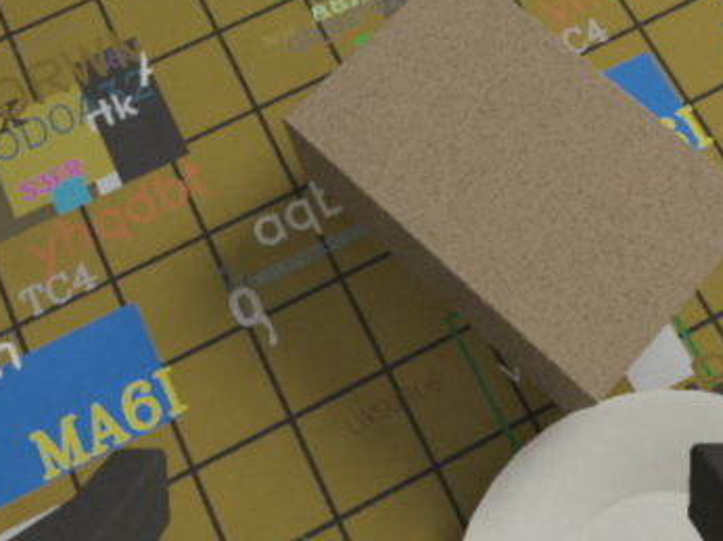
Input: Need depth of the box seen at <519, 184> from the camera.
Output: approximately 281 mm
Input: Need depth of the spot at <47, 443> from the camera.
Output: approximately 332 mm
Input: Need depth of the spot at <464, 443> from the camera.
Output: approximately 321 mm
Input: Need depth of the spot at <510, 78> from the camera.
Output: approximately 289 mm
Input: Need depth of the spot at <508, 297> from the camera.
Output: approximately 273 mm
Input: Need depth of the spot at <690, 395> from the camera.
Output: approximately 302 mm
